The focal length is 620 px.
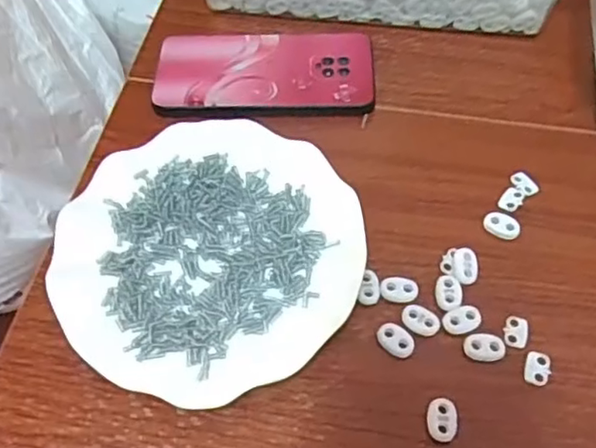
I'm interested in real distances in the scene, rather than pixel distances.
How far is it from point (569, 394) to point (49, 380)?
0.294 m

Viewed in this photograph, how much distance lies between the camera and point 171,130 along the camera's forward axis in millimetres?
423

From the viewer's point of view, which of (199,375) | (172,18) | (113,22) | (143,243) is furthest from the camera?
(113,22)

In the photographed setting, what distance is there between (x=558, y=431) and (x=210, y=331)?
0.655ft

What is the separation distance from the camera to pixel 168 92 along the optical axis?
17.92 inches

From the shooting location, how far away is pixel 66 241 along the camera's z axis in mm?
380

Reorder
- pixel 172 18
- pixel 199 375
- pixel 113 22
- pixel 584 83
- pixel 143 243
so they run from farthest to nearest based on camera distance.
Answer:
1. pixel 113 22
2. pixel 172 18
3. pixel 584 83
4. pixel 143 243
5. pixel 199 375

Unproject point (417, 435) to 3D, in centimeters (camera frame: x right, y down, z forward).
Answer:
(6.4, 11.4, 33.2)

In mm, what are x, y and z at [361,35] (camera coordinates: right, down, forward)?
(50, -148, 483)

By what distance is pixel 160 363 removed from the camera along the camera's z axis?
0.340m

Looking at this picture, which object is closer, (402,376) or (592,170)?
(402,376)

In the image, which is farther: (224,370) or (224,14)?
(224,14)

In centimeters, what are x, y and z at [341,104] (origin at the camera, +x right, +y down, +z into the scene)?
(3.2, -8.7, 44.8)

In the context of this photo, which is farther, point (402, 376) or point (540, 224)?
point (540, 224)

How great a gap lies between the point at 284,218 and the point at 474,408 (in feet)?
0.524

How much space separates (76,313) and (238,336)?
94 millimetres

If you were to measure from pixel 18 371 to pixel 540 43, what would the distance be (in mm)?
445

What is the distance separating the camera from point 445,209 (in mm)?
409

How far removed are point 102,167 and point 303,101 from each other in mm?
150

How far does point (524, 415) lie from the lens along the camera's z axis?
336mm

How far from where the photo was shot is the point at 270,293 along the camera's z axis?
37.3 centimetres

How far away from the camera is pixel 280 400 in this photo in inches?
13.61

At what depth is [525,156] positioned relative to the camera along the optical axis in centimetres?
42.5
